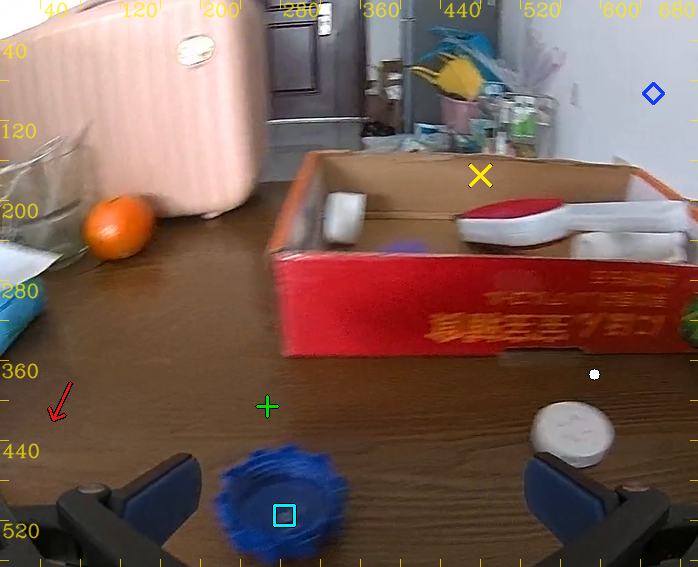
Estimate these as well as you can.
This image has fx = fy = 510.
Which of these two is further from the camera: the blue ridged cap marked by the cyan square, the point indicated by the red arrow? the point indicated by the red arrow
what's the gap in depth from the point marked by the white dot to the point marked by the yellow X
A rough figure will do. 19 cm
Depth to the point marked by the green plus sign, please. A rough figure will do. 27 cm
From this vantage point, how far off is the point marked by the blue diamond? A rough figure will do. 118 cm
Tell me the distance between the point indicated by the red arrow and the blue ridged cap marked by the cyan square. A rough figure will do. 17 cm
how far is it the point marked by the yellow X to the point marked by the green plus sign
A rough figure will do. 32 cm
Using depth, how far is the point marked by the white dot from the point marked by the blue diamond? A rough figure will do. 128 cm
